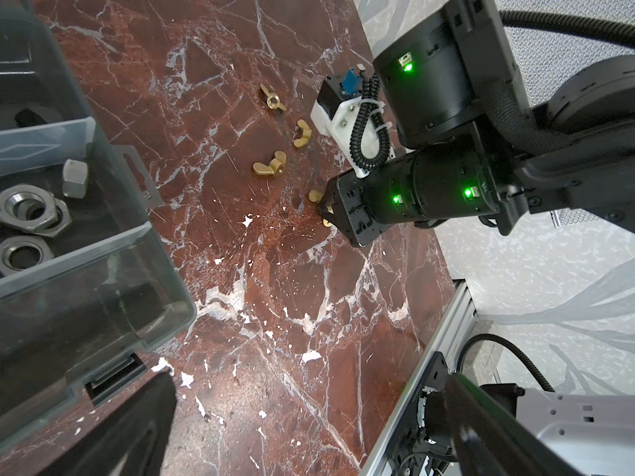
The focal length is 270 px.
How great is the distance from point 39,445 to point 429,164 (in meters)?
0.303

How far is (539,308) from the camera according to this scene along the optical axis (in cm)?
56.0

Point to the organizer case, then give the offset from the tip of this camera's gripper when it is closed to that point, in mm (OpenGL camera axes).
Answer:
[98, 288], offset (-154, 16, -93)

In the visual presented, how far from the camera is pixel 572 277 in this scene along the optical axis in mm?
507

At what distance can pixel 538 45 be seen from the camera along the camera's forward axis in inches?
15.78

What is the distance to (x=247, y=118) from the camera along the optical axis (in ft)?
0.982

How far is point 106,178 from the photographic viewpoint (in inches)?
7.07

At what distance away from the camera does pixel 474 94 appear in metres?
0.159

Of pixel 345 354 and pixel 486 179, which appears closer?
pixel 486 179

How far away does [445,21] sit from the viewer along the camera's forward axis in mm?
150

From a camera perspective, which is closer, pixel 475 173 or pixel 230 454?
pixel 475 173

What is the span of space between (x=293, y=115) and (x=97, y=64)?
7.94 inches

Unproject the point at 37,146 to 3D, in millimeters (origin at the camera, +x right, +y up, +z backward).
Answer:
(-160, 49, -148)

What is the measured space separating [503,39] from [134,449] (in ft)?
0.753

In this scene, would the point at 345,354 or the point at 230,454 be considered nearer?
the point at 230,454

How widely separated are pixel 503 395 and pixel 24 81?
540mm

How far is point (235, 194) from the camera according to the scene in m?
0.274

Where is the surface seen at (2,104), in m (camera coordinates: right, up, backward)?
(-0.205, 0.081, -0.169)
